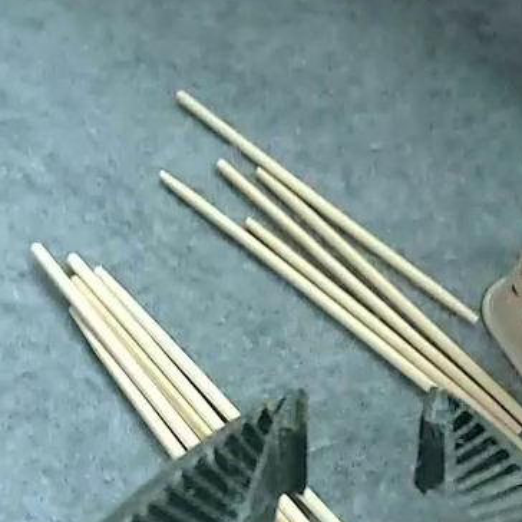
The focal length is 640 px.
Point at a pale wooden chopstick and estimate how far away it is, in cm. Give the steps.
Position in the image: (261, 158)
Endpoints: (176, 94), (476, 321)
Span in pixels = √((476 − 176)² + (321 − 94)²) = 376 px
Physical span ≈ 19.3 cm
Distance = focal length × physical span ÷ span in pixels = 640 × 19.3 ÷ 376 = 32.9 cm
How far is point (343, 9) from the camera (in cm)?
38.6
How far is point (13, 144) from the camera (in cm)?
32.1
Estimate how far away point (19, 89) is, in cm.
33.6
